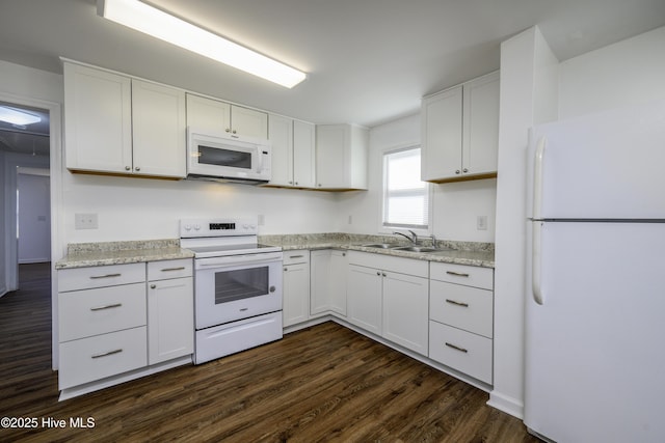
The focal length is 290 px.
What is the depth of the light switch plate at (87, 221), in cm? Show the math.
Endpoints: (74, 221), (97, 221)
Actual span ~ 19.1 cm
Span in pixels = 97 - 74 = 23 px
Distance = focal length * actual span / span in pixels = 290 * 19.1 / 23 = 240.8 cm
